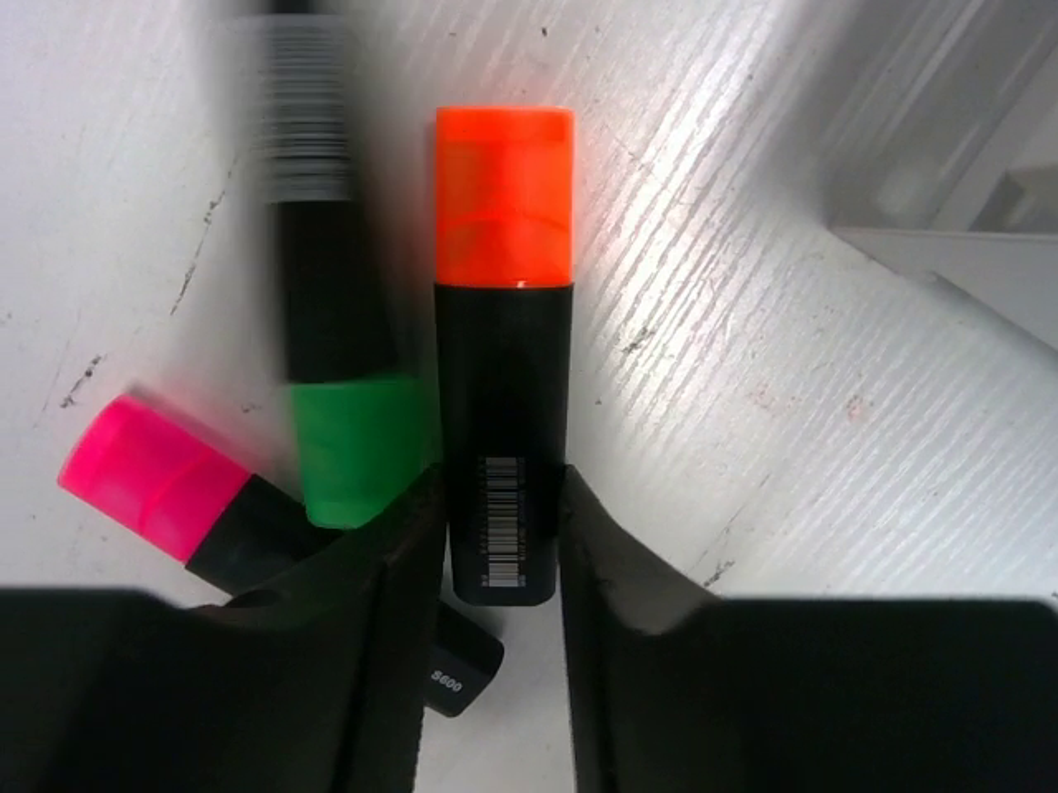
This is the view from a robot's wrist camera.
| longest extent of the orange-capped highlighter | 4.0 inches |
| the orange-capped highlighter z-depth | 4.4 inches |
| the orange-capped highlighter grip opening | 1.0 inches |
